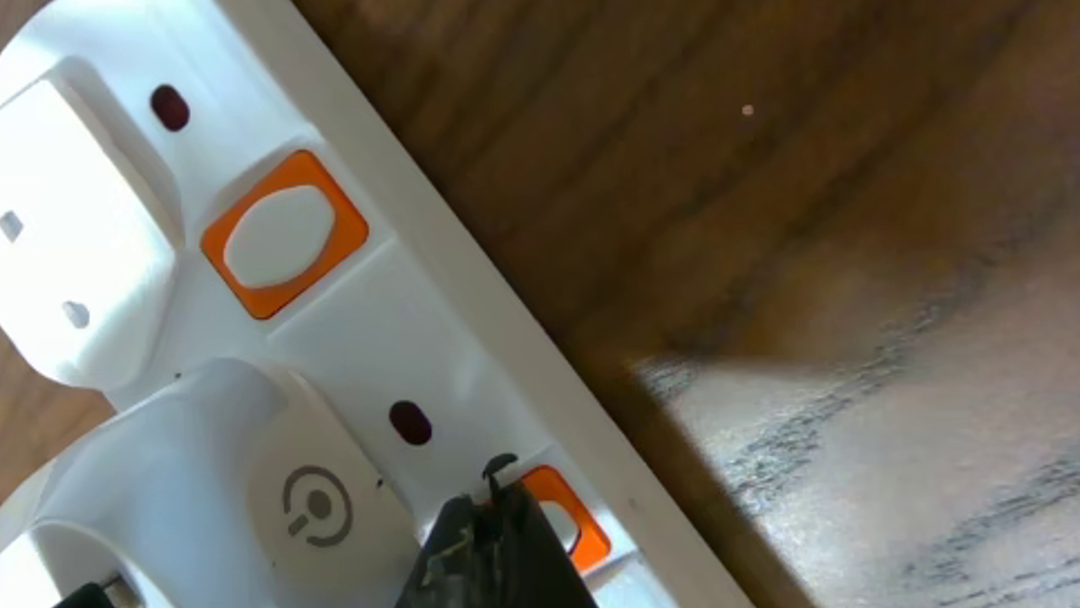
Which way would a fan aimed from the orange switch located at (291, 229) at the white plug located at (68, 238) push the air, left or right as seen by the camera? left
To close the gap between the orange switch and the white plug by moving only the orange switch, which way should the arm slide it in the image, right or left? left
